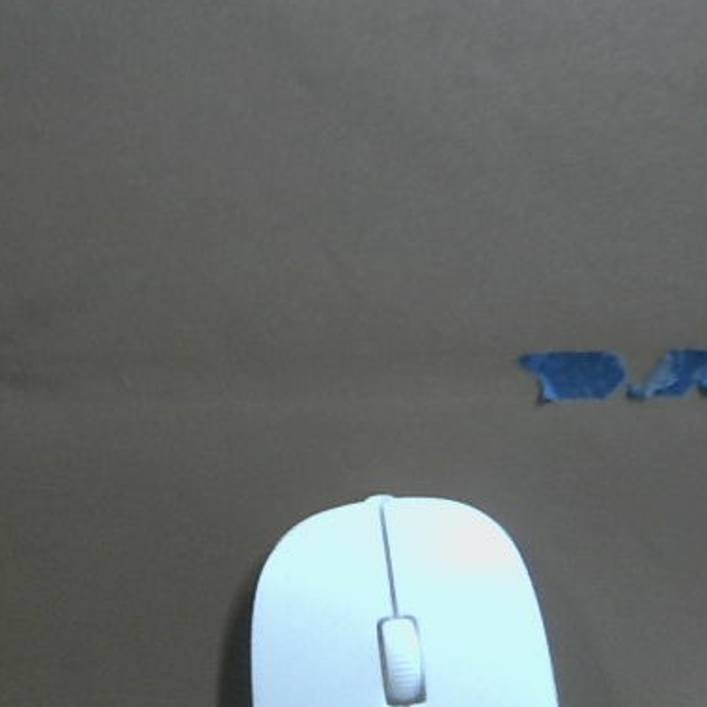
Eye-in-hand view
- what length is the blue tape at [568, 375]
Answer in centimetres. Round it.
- 2 cm.
